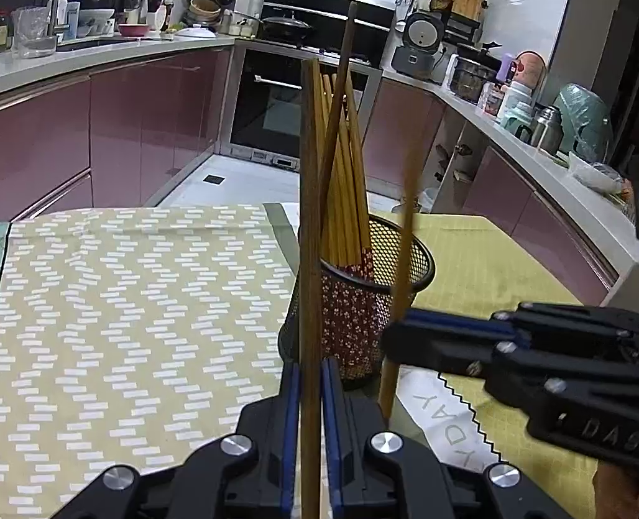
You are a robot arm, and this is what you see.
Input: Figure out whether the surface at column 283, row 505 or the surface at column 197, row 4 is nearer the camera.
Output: The surface at column 283, row 505.
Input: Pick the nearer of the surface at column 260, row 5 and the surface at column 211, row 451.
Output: The surface at column 211, row 451.
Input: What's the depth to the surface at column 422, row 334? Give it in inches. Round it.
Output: 6 inches.
